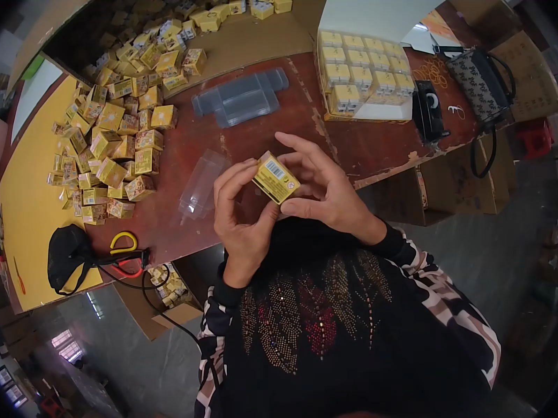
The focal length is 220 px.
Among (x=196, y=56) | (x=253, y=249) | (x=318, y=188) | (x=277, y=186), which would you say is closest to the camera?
(x=277, y=186)

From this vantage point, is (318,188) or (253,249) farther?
(318,188)

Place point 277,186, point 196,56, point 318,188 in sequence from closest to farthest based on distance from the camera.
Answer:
1. point 277,186
2. point 318,188
3. point 196,56

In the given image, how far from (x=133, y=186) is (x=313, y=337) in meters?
0.405

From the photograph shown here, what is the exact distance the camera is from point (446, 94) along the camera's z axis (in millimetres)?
414

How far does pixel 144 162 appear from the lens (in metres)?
0.363

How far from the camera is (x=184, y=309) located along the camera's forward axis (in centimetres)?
78.5

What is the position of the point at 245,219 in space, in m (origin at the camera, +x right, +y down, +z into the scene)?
(-0.051, 0.015, 0.321)

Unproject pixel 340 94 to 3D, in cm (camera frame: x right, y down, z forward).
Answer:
(11.0, -20.4, 33.1)

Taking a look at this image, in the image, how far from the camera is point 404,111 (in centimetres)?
40.5

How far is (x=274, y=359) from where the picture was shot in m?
0.197

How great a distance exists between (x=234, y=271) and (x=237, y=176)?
0.450ft

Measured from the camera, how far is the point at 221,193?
22.8 centimetres

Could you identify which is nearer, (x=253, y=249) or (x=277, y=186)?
(x=277, y=186)

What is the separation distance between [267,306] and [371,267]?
0.142 meters

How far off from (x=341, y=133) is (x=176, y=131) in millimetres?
347

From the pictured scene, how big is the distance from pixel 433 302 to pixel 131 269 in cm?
56.8

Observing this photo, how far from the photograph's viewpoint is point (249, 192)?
30.9cm

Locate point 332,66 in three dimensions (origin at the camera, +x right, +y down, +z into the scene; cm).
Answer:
(10.0, -26.8, 32.8)

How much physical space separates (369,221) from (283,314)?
160 millimetres

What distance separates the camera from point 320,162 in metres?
0.247

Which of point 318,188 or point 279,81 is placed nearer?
point 318,188

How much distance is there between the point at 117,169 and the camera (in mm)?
315
